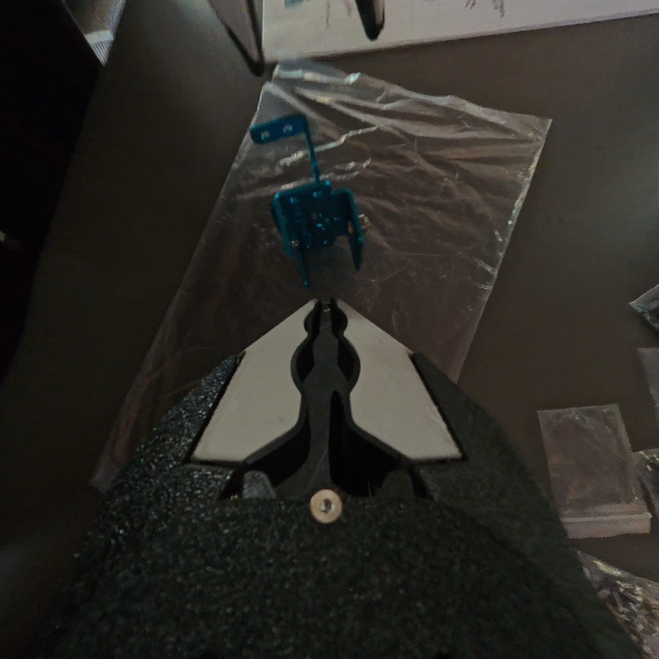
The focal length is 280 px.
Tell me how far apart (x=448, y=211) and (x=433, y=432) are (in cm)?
14.2

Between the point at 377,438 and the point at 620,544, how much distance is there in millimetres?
162

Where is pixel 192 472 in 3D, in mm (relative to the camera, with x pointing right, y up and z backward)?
(-30, -32, -61)

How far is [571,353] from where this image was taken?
0.146 m

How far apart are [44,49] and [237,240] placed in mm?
168

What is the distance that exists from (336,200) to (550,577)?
13.2 centimetres

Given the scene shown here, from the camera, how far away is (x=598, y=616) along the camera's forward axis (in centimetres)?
4.2

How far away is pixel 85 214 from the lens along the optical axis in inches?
7.54

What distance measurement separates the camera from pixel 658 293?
144 mm

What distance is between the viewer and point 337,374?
6.24 inches

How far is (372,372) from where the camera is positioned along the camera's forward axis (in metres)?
0.088

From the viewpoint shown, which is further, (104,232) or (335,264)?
(104,232)

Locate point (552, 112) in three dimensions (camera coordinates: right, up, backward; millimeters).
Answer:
(133, 129, -165)

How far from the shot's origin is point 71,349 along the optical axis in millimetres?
179

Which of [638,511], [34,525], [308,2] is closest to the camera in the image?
[638,511]

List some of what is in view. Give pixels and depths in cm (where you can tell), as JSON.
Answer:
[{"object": "tiny silvery screw", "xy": [324, 304]}, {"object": "small blue metal bracket assembly", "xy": [315, 210], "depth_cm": 13.0}]

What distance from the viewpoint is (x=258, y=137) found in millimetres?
121

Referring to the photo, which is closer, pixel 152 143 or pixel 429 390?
pixel 429 390
